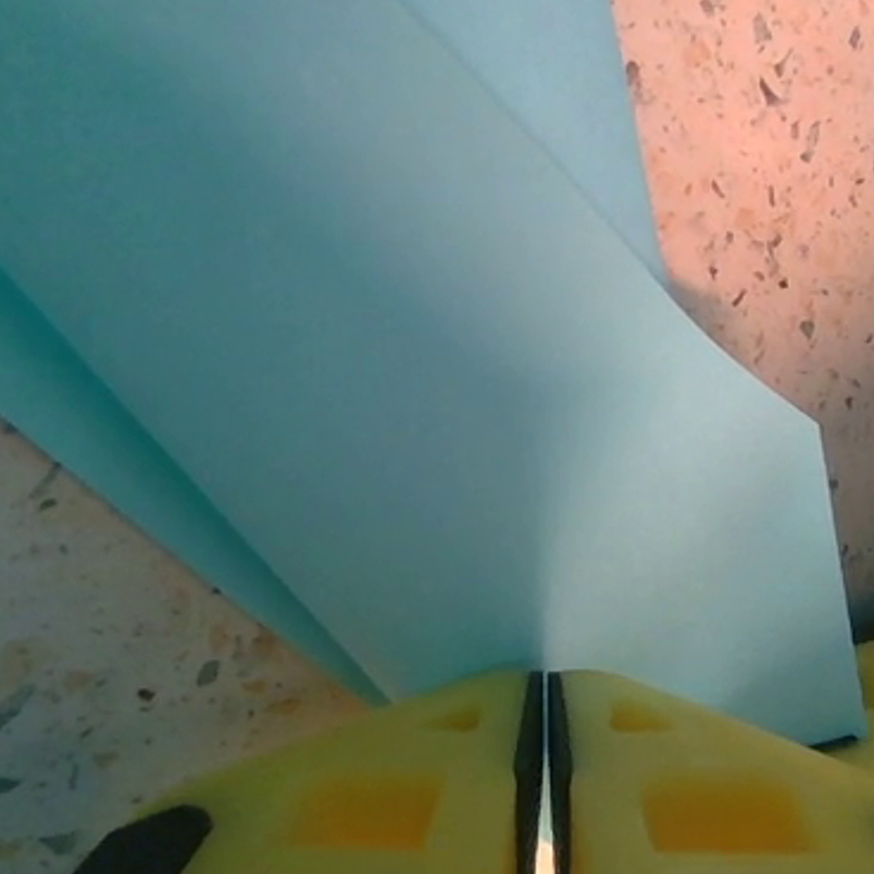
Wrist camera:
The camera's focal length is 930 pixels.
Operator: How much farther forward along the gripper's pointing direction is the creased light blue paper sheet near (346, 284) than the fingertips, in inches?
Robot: 0.3
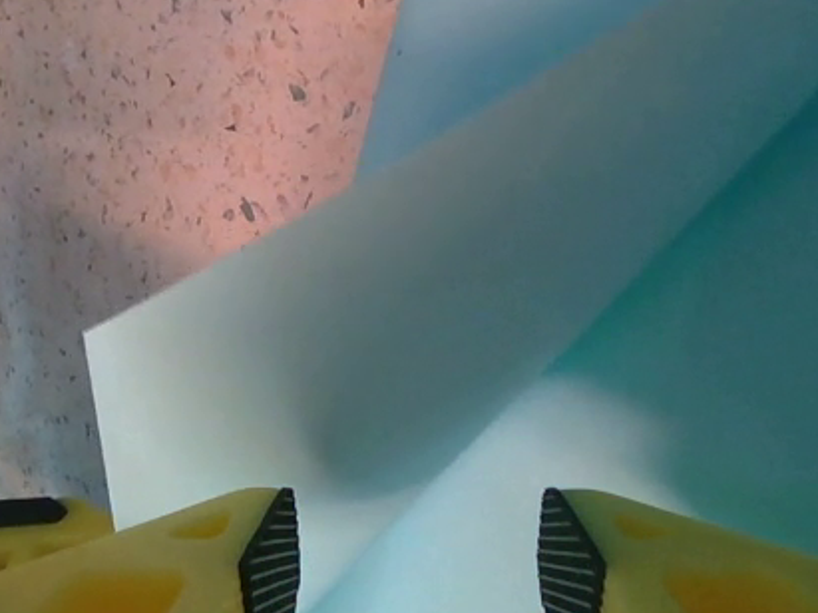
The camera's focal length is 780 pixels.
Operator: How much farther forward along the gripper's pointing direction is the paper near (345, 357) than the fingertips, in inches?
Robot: 1.5
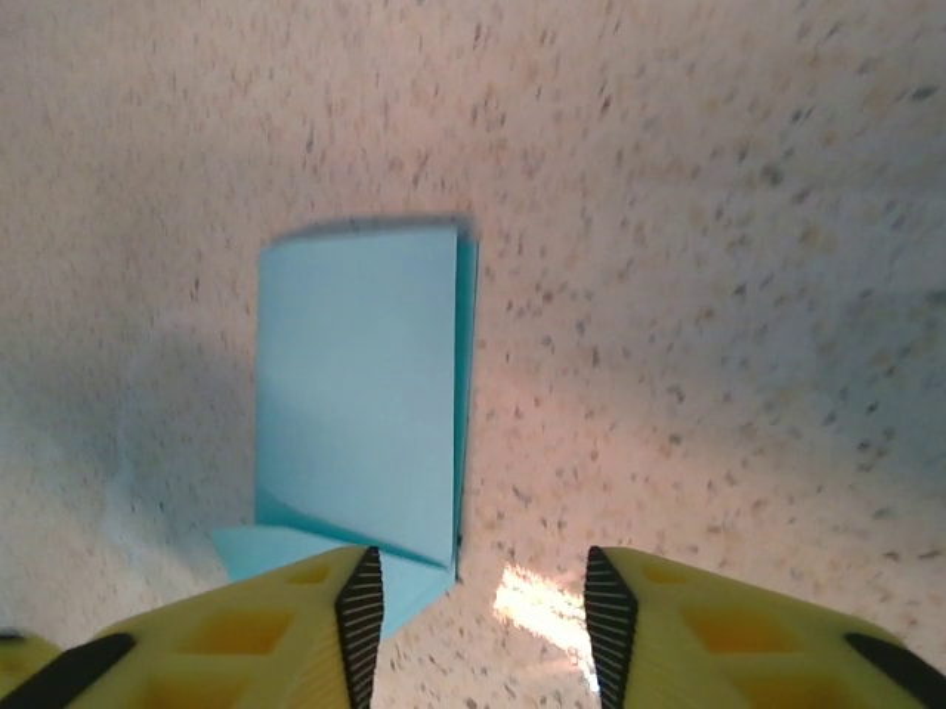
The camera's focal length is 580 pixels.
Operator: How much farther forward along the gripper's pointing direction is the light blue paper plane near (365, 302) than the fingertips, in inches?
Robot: 4.4
